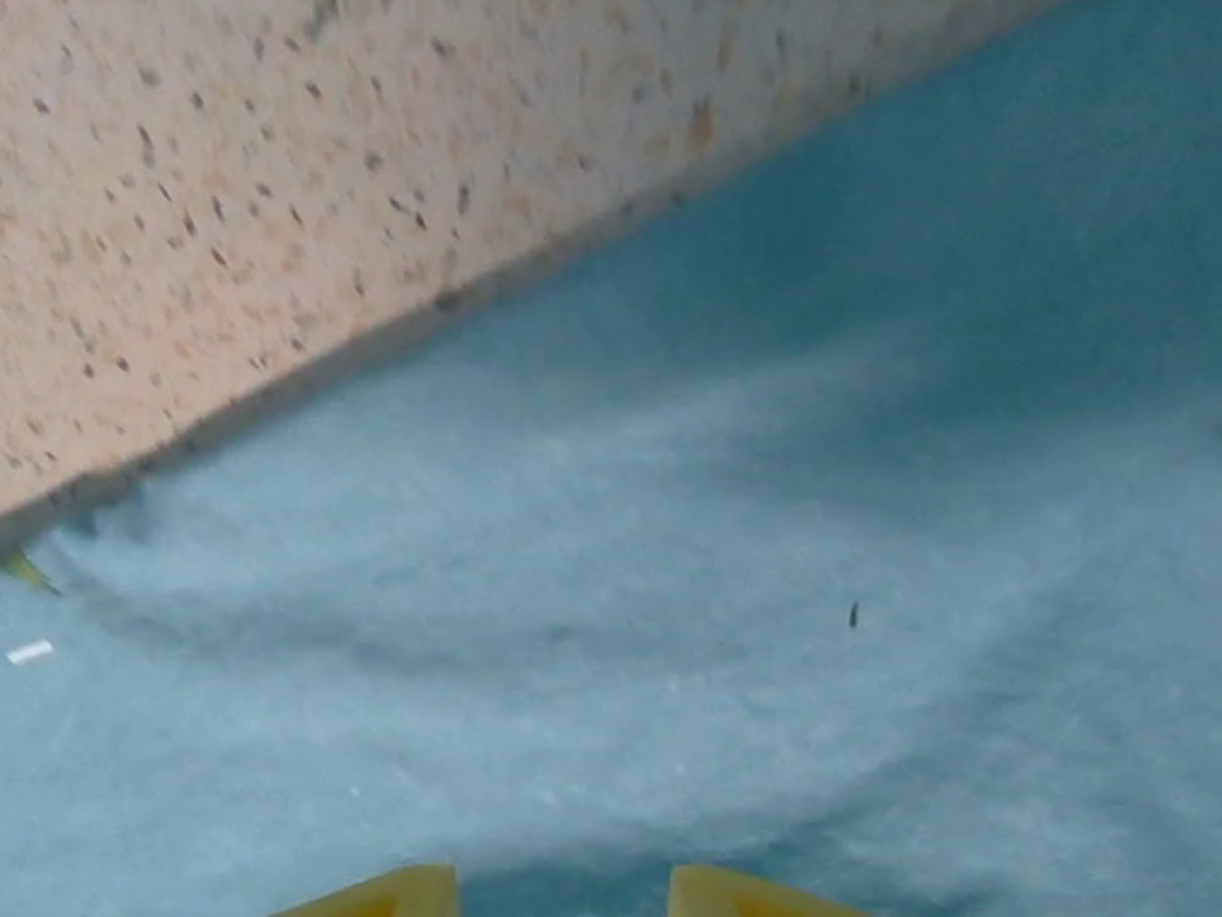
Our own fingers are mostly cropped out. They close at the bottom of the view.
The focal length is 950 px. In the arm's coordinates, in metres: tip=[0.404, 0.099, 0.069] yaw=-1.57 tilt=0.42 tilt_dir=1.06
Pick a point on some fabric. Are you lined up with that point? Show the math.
Fabric: at (961, 385)
Going straight down, the gripper lands at: (695, 694)
Gap right in the image: about 0.033 m
Gap up in the image: about 0.047 m
Image right, in the arm's axes = (cos(yaw), sin(yaw)) = (cos(-1.57), sin(-1.57)) = (0.001, -1.000)
Image up, in the arm's axes = (-sin(yaw), cos(yaw)) = (1.000, 0.001)
Move = gap right * image right + gap up * image up = 0.033 * (0.001, -1.000) + 0.047 * (1.000, 0.001) = (0.047, -0.033) m
Goal = tip + move = (0.404, 0.099) + (0.047, -0.033) = (0.451, 0.066) m
Distance to move = sqrt(0.047^2 + (-0.033)^2) = 0.057 m
Lined up (within 0.02 m)? 0.057 >= 0.02, so no
